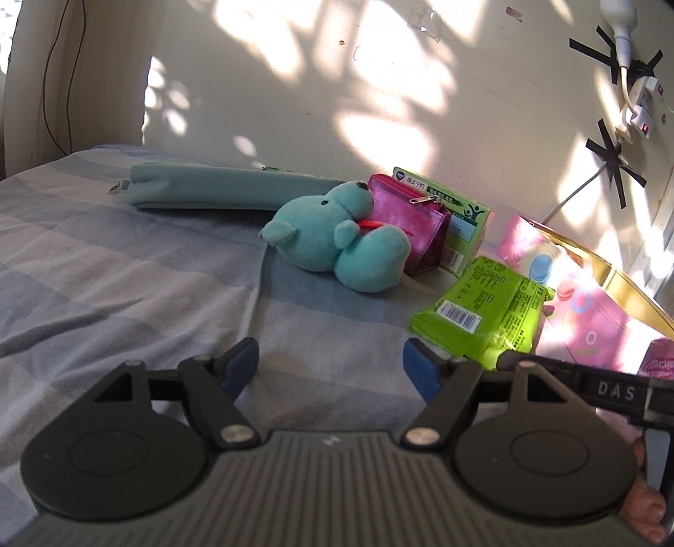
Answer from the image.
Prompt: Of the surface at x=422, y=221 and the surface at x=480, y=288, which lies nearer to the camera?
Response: the surface at x=480, y=288

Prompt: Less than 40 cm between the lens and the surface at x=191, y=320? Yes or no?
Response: yes

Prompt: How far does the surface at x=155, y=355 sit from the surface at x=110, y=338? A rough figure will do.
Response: around 3 cm

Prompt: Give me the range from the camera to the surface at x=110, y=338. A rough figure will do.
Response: around 14 cm

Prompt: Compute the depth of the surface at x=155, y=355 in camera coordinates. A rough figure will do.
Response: around 14 cm

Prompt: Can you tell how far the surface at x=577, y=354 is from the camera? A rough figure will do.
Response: around 23 cm

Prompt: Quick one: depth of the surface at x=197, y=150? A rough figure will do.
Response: around 46 cm

